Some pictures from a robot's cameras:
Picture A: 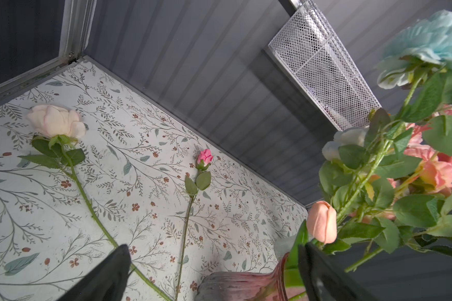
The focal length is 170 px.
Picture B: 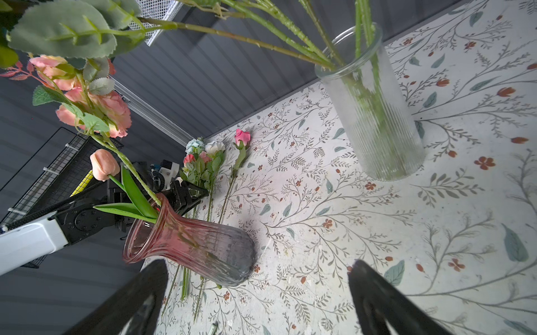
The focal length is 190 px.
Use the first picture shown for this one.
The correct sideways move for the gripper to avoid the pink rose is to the left.
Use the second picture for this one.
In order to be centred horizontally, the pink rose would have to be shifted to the right.
